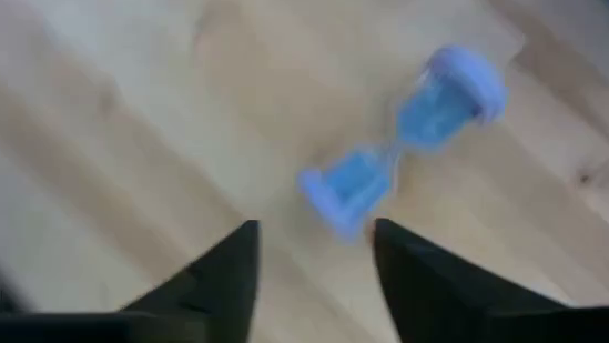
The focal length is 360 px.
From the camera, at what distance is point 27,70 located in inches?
8.55

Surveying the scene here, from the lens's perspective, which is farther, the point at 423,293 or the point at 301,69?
the point at 301,69

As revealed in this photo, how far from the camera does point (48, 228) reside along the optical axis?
219mm

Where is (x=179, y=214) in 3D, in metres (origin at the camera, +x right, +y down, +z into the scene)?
(-0.076, 0.026, 0.215)

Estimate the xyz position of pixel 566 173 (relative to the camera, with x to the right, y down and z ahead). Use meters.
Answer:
(0.145, 0.001, 0.204)

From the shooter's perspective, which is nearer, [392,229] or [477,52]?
[392,229]

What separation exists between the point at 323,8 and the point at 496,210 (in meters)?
0.15

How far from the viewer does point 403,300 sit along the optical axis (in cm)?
8.5

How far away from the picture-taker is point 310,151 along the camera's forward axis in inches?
8.31

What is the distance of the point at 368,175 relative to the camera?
0.602 feet

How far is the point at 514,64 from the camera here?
204mm

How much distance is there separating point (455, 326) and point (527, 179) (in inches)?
6.82

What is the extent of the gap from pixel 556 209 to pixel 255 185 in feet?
0.56

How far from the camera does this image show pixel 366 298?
0.21 m

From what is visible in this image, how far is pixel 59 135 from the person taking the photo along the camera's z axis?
0.713 ft

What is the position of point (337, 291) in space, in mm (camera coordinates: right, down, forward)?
(19, 70, 212)

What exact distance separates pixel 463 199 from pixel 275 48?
0.14 m

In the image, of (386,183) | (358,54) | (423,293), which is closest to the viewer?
(423,293)

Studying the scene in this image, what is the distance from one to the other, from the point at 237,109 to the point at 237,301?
152 mm

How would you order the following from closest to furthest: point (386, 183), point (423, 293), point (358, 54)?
point (423, 293) → point (386, 183) → point (358, 54)

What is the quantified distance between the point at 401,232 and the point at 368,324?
0.14 meters

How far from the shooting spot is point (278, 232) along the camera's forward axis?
0.699 ft
